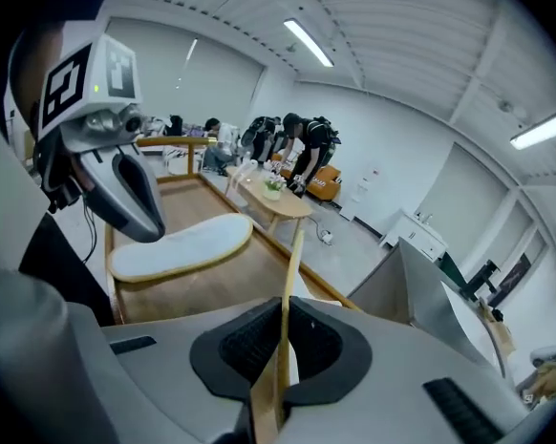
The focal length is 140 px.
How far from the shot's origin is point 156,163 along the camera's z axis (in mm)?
2028

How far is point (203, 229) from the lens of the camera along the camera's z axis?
0.279 metres

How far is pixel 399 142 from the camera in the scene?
202.1 cm

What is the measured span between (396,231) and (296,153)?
286.4 cm

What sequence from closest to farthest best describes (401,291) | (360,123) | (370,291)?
(401,291) < (370,291) < (360,123)

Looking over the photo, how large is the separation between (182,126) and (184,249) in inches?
140.49

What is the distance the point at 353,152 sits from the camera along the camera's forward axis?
8.698ft

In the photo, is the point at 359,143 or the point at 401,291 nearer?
the point at 401,291

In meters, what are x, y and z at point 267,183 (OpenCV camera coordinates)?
(-0.079, -0.273, 1.018)

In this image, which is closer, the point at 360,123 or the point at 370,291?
the point at 370,291

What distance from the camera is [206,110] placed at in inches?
101.80

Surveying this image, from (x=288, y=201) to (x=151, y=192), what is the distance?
1051 millimetres

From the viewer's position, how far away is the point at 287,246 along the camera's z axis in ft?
4.621

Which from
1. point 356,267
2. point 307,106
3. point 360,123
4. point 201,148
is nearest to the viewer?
point 356,267

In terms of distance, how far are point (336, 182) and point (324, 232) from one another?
1555 millimetres

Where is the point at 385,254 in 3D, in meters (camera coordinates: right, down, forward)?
(1.805, 0.535, 2.050)

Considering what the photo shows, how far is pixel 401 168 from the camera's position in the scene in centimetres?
210.0

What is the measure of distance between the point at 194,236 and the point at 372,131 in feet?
11.244

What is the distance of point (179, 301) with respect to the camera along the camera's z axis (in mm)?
164

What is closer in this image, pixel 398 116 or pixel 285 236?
pixel 285 236

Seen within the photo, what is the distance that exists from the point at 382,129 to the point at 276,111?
2.676 m

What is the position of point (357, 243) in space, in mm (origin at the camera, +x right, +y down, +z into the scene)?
(1204, 326, 1997)

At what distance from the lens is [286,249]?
29.1cm
